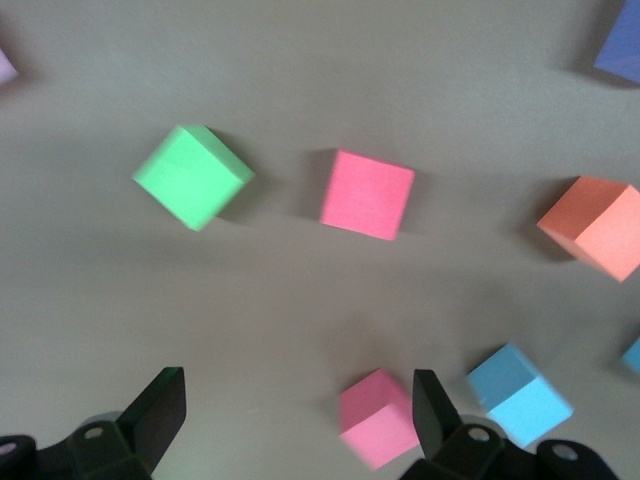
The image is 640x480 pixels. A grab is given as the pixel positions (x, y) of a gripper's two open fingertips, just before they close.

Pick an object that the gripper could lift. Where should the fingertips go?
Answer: [[162, 141], [237, 209]]

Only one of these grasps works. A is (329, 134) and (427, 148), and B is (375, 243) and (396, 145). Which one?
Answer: B

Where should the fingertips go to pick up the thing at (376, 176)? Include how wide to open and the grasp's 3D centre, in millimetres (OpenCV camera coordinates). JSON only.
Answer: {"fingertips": [[317, 178], [409, 203]], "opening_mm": 84, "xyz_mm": [36, -47, 341]}

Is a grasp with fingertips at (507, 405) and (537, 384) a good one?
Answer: No

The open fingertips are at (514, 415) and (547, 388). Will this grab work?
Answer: No

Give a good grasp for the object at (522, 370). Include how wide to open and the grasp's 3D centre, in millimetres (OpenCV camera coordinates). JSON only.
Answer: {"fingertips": [[482, 413], [552, 363]], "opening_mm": 88, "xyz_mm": [199, 149, 395]}

